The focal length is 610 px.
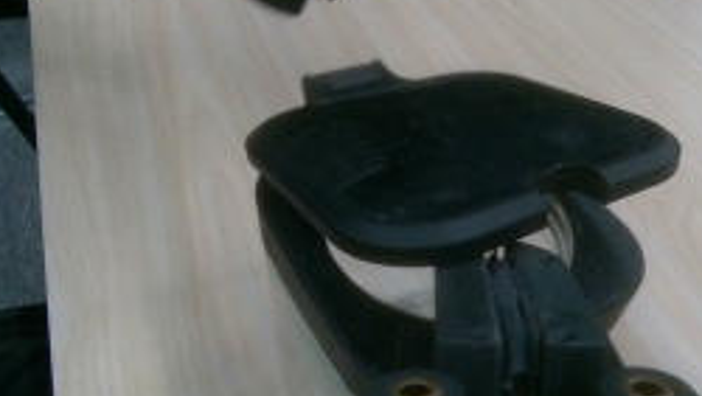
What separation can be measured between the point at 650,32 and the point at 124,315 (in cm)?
32.7

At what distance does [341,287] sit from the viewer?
0.380 ft

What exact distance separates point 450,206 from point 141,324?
0.445ft

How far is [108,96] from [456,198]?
22.0cm

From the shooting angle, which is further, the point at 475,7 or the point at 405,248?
the point at 475,7

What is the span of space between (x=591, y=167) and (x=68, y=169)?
0.207m

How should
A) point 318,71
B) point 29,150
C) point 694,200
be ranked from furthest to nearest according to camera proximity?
point 29,150 > point 318,71 > point 694,200

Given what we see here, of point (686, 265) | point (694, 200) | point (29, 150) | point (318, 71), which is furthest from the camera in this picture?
point (29, 150)

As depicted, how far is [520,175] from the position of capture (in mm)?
121

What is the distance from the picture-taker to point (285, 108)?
11.35 inches

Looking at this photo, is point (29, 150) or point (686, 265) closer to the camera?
point (686, 265)

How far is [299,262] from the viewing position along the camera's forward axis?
5.07 inches

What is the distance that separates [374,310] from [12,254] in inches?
43.64

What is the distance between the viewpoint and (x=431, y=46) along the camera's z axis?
0.331 m

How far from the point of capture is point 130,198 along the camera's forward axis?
0.807 ft

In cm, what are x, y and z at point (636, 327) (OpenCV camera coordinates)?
(10.4, 4.7, 20.8)

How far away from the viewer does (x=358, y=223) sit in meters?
0.108

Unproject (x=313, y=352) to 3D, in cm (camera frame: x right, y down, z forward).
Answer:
(-1.2, 5.0, 19.9)

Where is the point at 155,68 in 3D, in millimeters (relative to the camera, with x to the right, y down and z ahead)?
(-89, -59, 306)

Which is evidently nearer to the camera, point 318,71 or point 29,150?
point 318,71

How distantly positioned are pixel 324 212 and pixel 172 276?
12.0 cm

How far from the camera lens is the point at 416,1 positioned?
0.364m

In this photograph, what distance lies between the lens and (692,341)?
0.673ft
